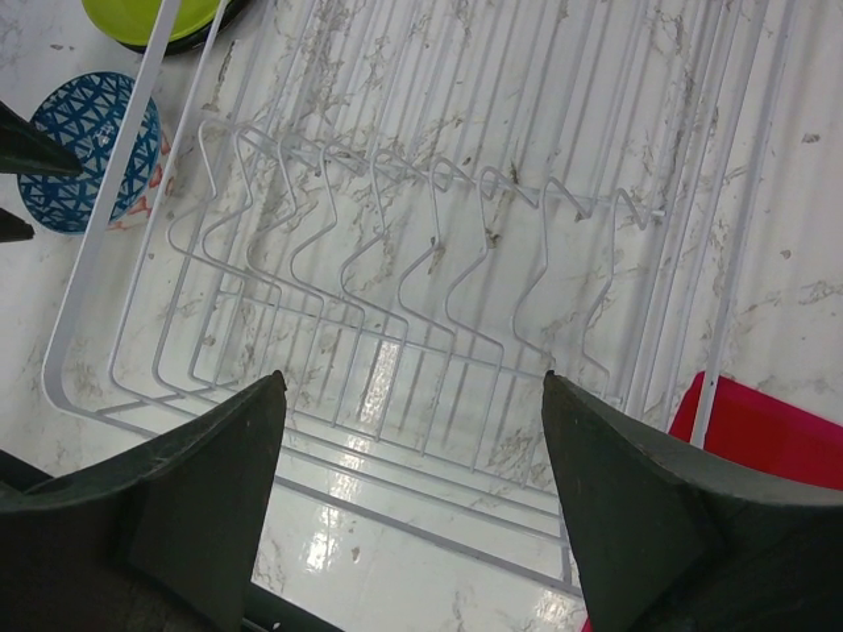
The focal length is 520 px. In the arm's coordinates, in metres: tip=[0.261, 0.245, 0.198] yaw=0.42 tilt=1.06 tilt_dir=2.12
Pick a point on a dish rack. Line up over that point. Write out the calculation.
Dish rack: pixel (426, 211)
Spot straight below the gripper: (482, 401)
Offset right in the image ≈ -0.034 m
Offset up in the image ≈ 0.128 m
Image right, in the arm's axes = (cos(yaw), sin(yaw)) = (cos(0.42), sin(0.42)) = (0.913, 0.408)
Image up, in the arm's axes = (-sin(yaw), cos(yaw)) = (-0.408, 0.913)
Move = offset right * image right + offset up * image up = -0.034 * (0.913, 0.408) + 0.128 * (-0.408, 0.913) = (-0.083, 0.103) m
New position = tip + move = (0.261, 0.245) + (-0.083, 0.103) = (0.178, 0.348) m
Distance to move = sqrt((-0.083)^2 + 0.103^2) = 0.132 m
Lined up already (within 0.02 m)? 0.132 >= 0.02, so no
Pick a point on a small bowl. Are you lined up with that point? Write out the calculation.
Small bowl: pixel (83, 112)
Spot straight below the gripper: (482, 401)
Offset right in the image ≈ -0.267 m
Offset up in the image ≈ 0.201 m
Image right, in the arm's axes = (cos(yaw), sin(yaw)) = (cos(0.42), sin(0.42)) = (0.913, 0.408)
Image up, in the arm's axes = (-sin(yaw), cos(yaw)) = (-0.408, 0.913)
Move = offset right * image right + offset up * image up = -0.267 * (0.913, 0.408) + 0.201 * (-0.408, 0.913) = (-0.326, 0.075) m
New position = tip + move = (0.261, 0.245) + (-0.326, 0.075) = (-0.065, 0.320) m
Distance to move = sqrt((-0.326)^2 + 0.075^2) = 0.335 m
Lined up (within 0.02 m)? 0.335 >= 0.02, so no
